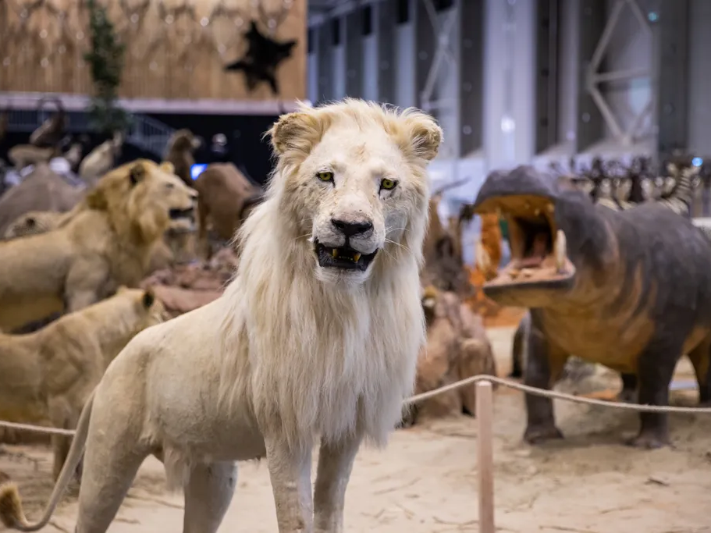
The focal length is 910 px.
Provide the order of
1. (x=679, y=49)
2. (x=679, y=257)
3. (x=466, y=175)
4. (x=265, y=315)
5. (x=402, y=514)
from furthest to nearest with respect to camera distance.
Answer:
(x=466, y=175) → (x=679, y=49) → (x=679, y=257) → (x=402, y=514) → (x=265, y=315)

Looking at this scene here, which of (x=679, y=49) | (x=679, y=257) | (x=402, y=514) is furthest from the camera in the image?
(x=679, y=49)

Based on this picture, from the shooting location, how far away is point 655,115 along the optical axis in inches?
529

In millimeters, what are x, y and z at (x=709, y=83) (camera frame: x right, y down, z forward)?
(4999, -2593, 12901)

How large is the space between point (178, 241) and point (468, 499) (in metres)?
4.51

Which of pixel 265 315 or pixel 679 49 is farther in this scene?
pixel 679 49

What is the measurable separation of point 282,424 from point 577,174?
8.52 metres

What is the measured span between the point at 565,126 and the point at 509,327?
6359 mm

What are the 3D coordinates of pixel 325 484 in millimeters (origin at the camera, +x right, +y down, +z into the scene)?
(-86, 632, 2646)

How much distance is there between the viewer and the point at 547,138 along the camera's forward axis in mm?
15445

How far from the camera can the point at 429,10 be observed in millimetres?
17628

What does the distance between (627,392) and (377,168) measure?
13.7 ft

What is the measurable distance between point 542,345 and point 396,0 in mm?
14993

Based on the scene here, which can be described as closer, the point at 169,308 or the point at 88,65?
the point at 169,308

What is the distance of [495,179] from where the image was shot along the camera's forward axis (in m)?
4.40

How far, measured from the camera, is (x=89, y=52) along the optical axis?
1030 cm

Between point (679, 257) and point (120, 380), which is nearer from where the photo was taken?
point (120, 380)

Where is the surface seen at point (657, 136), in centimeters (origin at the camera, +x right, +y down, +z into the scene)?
(442, -191, 1335)

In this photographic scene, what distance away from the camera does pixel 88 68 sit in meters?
10.6

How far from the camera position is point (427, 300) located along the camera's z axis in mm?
6255

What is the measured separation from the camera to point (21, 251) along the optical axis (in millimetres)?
5636

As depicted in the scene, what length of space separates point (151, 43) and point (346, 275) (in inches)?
358

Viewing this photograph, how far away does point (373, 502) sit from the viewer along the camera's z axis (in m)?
4.26
